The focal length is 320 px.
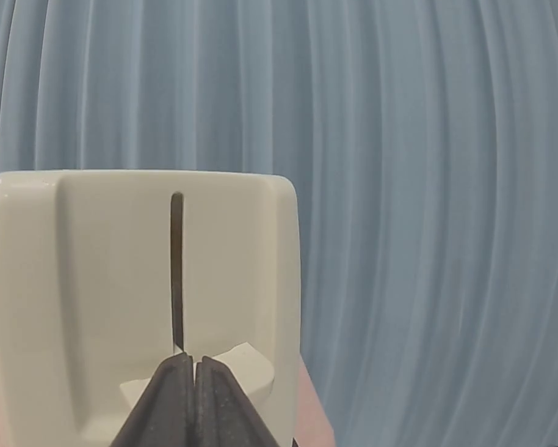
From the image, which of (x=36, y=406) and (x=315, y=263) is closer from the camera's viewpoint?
(x=36, y=406)

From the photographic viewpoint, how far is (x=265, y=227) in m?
0.125

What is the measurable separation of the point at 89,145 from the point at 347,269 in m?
0.836

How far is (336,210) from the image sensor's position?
0.836m

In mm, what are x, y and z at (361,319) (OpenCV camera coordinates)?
(234, 263, 881)

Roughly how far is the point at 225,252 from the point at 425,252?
0.801 metres

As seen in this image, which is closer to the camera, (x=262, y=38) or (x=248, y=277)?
(x=248, y=277)

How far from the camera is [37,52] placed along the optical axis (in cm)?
85.3

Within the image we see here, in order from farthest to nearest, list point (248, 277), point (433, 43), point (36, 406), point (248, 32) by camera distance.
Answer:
point (248, 32) → point (433, 43) → point (248, 277) → point (36, 406)

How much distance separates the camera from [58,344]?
0.229 feet

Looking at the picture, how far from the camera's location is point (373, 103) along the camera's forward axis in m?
0.797

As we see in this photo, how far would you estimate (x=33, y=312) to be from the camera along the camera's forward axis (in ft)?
0.216

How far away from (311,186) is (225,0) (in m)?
0.610

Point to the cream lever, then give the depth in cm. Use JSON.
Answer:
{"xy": [250, 365], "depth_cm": 11.1}

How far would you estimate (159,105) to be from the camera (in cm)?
82.6

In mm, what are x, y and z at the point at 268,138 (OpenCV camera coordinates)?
(-21, -213, 789)

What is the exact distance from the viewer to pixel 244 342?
0.115m

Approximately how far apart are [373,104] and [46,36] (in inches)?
43.54
